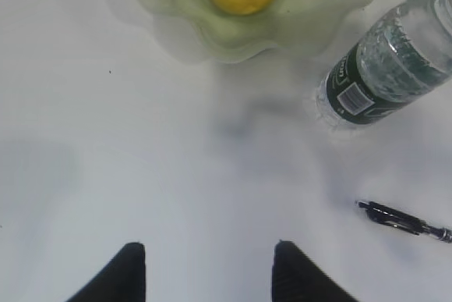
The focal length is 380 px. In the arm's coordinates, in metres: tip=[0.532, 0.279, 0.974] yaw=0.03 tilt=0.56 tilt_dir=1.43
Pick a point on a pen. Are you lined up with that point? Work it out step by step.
Pen: at (383, 215)
Where the gripper would land: (180, 249)
Offset right in the image ≈ 0.175 m
Offset up in the image ≈ 0.031 m
Image right, in the arm's axes = (cos(yaw), sin(yaw)) = (cos(0.03), sin(0.03)) = (1.000, 0.030)
Image up, in the arm's axes = (-sin(yaw), cos(yaw)) = (-0.030, 1.000)
Move = offset right × image right + offset up × image up = 0.175 × (1.000, 0.030) + 0.031 × (-0.030, 1.000) = (0.174, 0.036) m
Target = tip + move = (0.532, 0.279) + (0.174, 0.036) = (0.706, 0.315) m
Distance to move = √(0.174² + 0.036²) = 0.178 m
Lined up (within 0.02 m)? 0.178 ≥ 0.02, so no
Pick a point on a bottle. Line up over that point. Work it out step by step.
Bottle: at (400, 60)
Where the gripper would land: (180, 249)
Offset right in the image ≈ 0.129 m
Offset up in the image ≈ 0.120 m
Image right, in the arm's axes = (cos(yaw), sin(yaw)) = (cos(0.03), sin(0.03)) = (1.000, 0.030)
Image up, in the arm's axes = (-sin(yaw), cos(yaw)) = (-0.030, 1.000)
Move = offset right × image right + offset up × image up = 0.129 × (1.000, 0.030) + 0.120 × (-0.030, 1.000) = (0.125, 0.124) m
Target = tip + move = (0.532, 0.279) + (0.125, 0.124) = (0.657, 0.403) m
Distance to move = √(0.125² + 0.124²) = 0.176 m
Lined up before the move (within 0.02 m)? 0.176 ≥ 0.02, so no
